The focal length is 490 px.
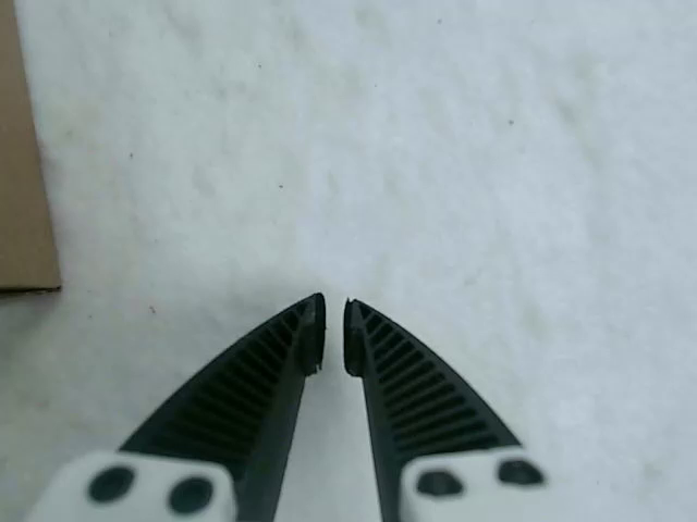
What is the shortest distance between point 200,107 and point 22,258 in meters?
0.08

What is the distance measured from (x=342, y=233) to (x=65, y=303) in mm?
100

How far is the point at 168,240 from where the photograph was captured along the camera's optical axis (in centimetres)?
17.7

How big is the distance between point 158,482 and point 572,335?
0.512ft

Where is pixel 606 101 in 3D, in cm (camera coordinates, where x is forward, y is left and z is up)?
(19.6, -10.0, 6.4)

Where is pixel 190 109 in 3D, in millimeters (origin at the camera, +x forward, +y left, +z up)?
(182, 61, 56)

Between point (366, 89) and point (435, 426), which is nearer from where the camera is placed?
point (435, 426)

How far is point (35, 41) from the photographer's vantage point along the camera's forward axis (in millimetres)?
181

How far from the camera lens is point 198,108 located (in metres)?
0.18

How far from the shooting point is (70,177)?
0.18 metres

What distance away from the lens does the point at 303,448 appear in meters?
0.17

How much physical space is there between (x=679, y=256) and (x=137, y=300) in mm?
203

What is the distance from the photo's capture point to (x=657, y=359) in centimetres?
18.5

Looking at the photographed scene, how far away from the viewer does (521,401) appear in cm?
17.9

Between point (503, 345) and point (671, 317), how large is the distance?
6.6 centimetres

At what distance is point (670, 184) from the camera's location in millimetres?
193

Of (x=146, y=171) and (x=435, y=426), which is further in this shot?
(x=146, y=171)

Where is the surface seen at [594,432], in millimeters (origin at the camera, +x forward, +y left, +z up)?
(180, -87, -63)

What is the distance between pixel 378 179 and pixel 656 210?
10.9cm

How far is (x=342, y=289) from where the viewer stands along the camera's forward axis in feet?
0.59

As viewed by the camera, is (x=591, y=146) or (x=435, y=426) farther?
(x=591, y=146)
